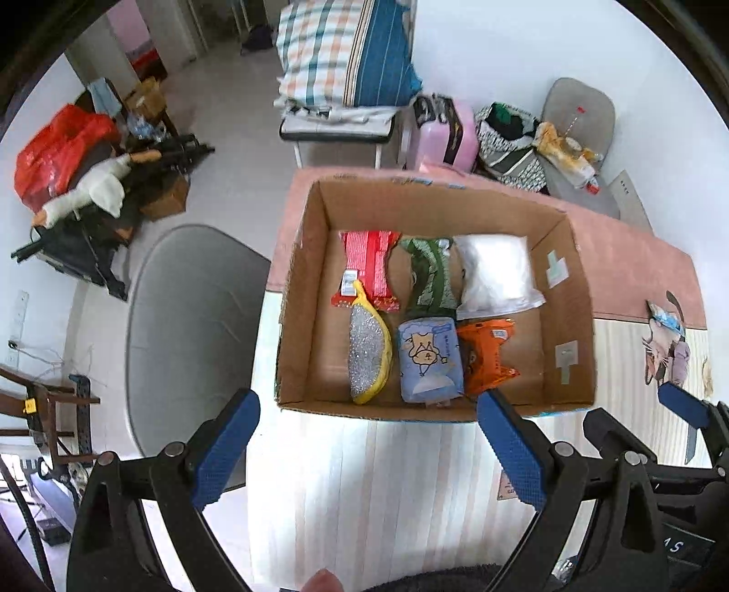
- Which of these is closer to the viewer: the spot at pixel (531, 350) or the spot at pixel (264, 212)?
= spot at pixel (531, 350)
- Give the depth of the spot at pixel (377, 173) relative to the camera. Measure in cm. Leave out the unit.
= 43.7
- How far is the spot at pixel (300, 120) located from the spot at pixel (377, 173)? Measure in cm. Leave out the unit.
= 71.3
- For my depth test, please say which of the spot at pixel (192, 232) and the spot at pixel (241, 161) is the farther object.
= spot at pixel (241, 161)
- Tell me how far into the scene the spot at pixel (300, 120) sits, measured from the camera. Measure in cm. Leave out the unit.
= 87.5
